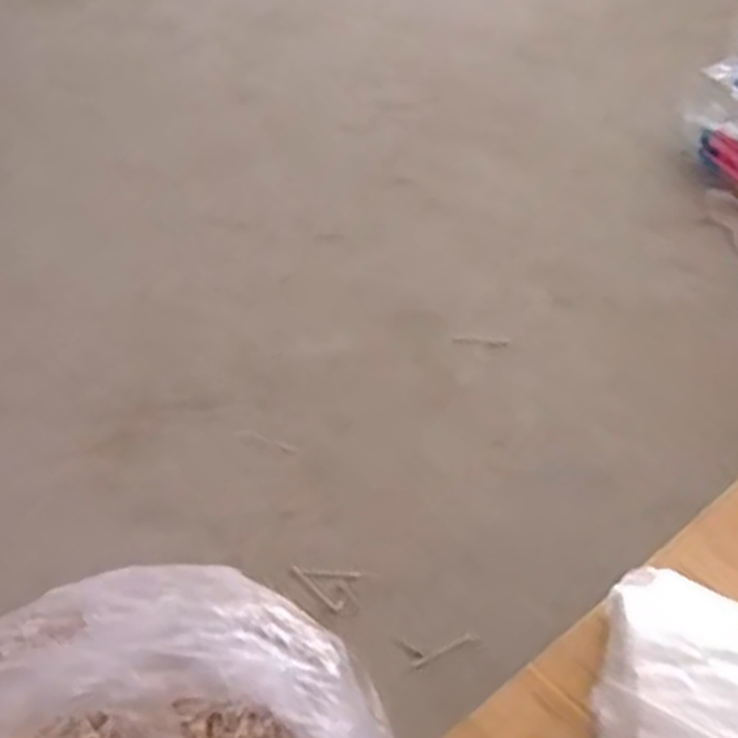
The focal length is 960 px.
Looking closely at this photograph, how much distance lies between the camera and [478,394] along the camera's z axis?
4.398 ft

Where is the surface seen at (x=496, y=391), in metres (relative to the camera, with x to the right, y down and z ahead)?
(0.166, 0.028, 1.346)

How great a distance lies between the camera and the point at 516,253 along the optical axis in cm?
166.9

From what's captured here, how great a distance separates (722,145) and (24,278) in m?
1.159

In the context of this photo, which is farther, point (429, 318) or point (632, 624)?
point (429, 318)

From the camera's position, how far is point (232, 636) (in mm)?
841

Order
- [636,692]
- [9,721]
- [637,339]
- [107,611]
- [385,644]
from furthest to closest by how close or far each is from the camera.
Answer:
[637,339] > [385,644] > [107,611] > [9,721] > [636,692]

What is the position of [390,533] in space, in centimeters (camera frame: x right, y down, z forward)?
(2.0, 19.0, 116.5)

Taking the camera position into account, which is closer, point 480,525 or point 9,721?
point 9,721

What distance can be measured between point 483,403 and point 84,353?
0.556m

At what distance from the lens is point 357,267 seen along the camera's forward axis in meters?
1.670

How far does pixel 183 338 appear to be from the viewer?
133.5 cm

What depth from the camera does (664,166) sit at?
170.4 centimetres

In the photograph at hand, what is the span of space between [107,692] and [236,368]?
1.839 feet

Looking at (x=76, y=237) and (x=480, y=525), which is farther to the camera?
(x=76, y=237)

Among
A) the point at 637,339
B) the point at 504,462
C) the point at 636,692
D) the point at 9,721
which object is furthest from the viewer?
the point at 637,339

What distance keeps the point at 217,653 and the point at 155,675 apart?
2.33 inches

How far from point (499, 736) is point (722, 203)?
1.295 metres

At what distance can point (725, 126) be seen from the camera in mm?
1693

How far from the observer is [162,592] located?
0.944m

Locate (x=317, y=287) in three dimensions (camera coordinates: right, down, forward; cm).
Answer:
(-9.0, -13.8, 160.7)

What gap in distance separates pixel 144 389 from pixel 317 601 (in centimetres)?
38.6

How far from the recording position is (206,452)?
1.231 metres
